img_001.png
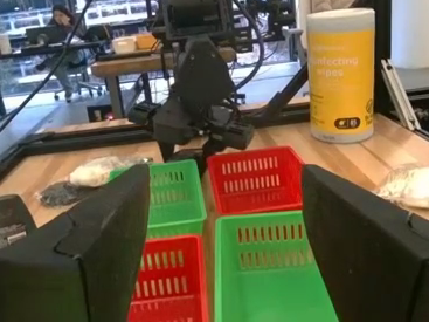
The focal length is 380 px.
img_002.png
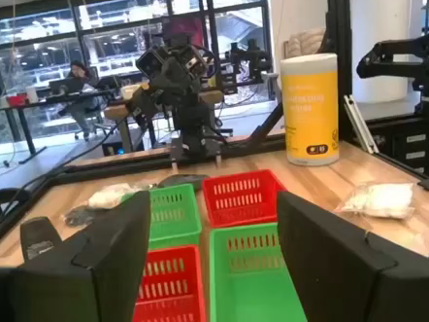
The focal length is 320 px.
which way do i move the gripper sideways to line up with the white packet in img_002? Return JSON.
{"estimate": "right"}
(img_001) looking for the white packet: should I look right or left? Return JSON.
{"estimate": "right"}
